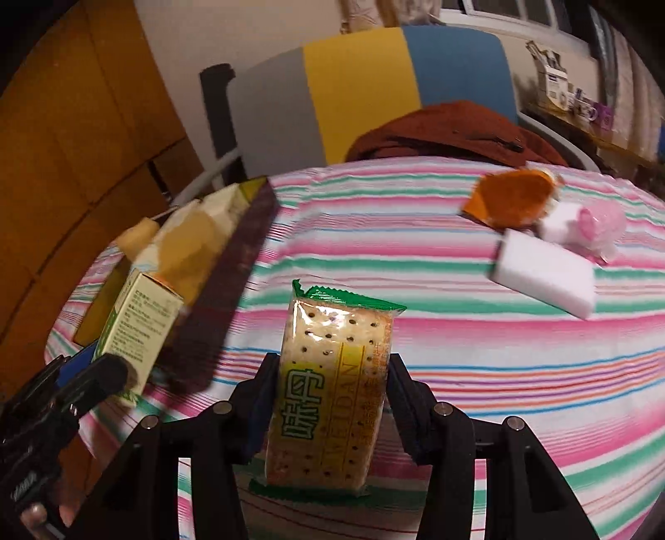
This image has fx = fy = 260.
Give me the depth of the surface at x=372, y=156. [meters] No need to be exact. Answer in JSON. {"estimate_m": 0.41}
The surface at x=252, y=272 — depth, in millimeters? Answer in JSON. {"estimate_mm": 271}
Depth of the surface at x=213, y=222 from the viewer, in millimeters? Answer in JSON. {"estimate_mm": 220}
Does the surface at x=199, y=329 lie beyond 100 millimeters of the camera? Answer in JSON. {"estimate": true}
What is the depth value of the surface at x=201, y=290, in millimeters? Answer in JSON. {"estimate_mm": 187}
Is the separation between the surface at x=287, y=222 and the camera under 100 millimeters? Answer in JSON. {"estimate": false}
